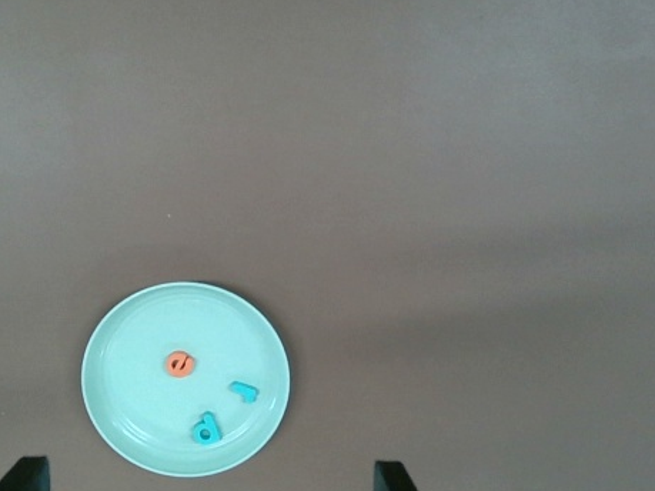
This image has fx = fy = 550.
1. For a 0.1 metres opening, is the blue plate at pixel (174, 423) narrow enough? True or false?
false
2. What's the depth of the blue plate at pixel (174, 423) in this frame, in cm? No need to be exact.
~56 centimetres
